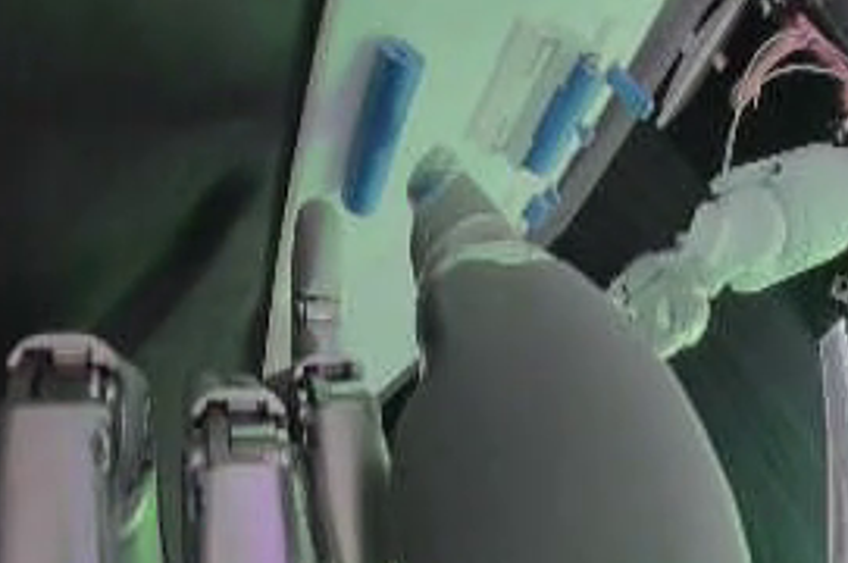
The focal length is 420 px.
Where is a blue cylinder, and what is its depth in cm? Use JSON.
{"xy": [561, 117], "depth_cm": 20.5}
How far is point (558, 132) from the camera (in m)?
0.211
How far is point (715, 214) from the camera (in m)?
0.382
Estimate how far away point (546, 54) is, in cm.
17.0
